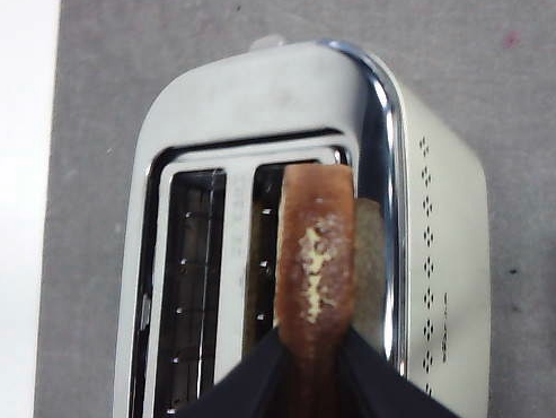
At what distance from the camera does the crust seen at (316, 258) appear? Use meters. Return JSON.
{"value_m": 0.112}

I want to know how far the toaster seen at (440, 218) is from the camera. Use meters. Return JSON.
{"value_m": 0.238}

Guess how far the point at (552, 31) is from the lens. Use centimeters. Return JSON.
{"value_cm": 34.0}

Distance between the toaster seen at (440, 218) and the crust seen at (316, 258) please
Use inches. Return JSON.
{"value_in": 5.7}

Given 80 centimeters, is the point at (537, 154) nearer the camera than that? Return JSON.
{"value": true}

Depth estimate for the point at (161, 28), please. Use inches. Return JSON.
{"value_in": 22.3}

